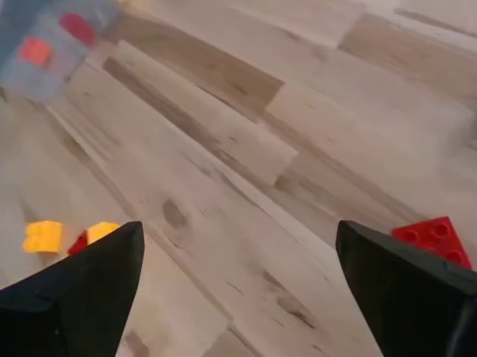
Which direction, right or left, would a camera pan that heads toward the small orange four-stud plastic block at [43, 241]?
left

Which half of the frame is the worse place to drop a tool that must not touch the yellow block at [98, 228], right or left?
left

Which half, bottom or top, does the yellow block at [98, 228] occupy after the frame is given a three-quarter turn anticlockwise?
top

